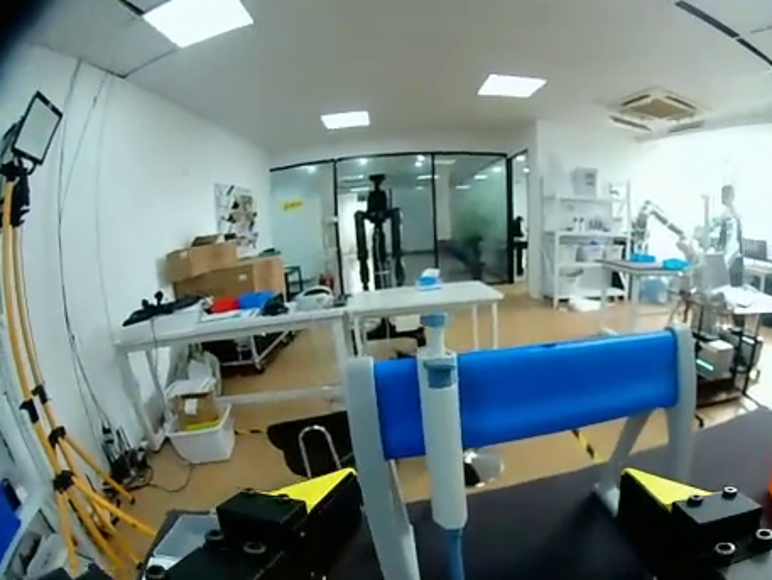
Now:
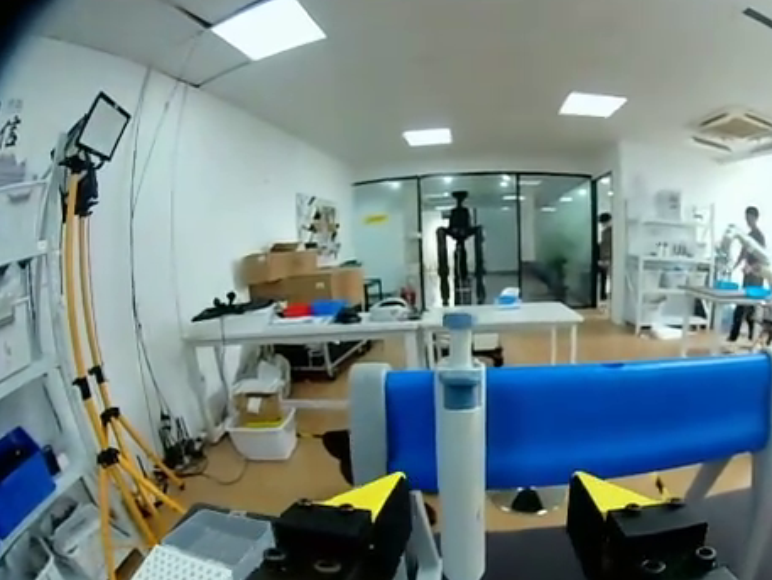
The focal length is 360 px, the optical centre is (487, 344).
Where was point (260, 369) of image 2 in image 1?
[191, 369]
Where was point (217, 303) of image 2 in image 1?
[145, 305]
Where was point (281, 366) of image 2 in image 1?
[210, 363]
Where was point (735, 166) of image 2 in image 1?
[653, 144]
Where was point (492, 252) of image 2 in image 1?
[408, 233]
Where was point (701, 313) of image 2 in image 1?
[619, 285]
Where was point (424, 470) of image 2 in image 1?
[412, 441]
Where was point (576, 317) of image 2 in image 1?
[496, 294]
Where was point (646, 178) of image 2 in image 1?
[562, 156]
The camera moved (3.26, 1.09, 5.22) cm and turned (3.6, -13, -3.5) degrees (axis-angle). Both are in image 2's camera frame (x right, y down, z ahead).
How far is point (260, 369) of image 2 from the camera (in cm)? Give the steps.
In image 1: (191, 369)
Lens distortion: too large to triangulate
Depth ~ 233.9 cm
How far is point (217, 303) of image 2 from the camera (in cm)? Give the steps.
In image 1: (145, 305)
Lens distortion: too large to triangulate
Depth ~ 174.2 cm
